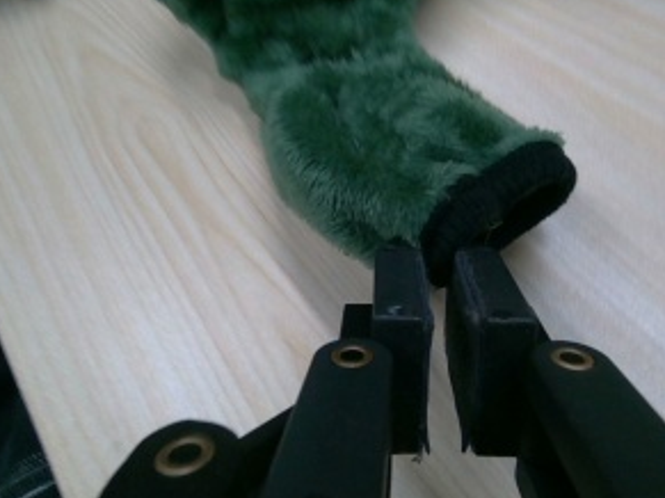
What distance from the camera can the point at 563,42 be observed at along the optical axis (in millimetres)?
159

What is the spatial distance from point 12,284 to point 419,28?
161mm

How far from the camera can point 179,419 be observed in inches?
5.33

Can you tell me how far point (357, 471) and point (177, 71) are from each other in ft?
0.591

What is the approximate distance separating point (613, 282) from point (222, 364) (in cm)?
10.7

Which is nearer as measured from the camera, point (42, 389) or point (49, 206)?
point (42, 389)

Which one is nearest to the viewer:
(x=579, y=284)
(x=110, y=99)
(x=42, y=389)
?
(x=579, y=284)

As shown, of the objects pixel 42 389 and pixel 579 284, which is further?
pixel 42 389

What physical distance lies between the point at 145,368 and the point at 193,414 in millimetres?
21

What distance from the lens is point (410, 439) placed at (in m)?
0.076

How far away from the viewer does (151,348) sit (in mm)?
146

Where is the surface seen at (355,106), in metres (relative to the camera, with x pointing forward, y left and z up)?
(0.127, -0.006, 0.037)

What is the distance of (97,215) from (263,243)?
0.201 feet

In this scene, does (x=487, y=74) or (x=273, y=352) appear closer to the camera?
(x=273, y=352)

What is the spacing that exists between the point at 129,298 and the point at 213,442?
0.107 metres

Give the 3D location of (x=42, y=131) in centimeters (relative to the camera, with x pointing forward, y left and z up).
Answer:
(19.7, 10.8, 4.4)

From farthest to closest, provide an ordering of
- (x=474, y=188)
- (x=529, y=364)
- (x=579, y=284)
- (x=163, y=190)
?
(x=163, y=190), (x=579, y=284), (x=474, y=188), (x=529, y=364)

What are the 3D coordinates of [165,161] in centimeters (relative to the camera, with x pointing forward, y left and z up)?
(17.6, 5.6, 3.0)

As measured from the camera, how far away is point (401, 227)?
0.098 metres

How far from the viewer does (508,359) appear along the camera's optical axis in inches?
2.77

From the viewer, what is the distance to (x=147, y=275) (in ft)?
0.517

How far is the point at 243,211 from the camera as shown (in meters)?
0.159

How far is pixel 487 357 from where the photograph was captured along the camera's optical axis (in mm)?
71
